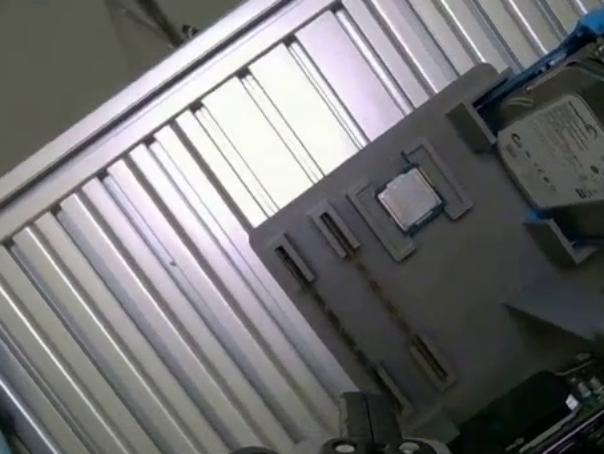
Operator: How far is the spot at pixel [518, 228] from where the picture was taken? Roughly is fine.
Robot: Approximately 355 millimeters
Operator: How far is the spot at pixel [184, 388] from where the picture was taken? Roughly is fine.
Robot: Approximately 367 millimeters
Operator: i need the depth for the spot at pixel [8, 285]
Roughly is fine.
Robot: Approximately 368 millimeters
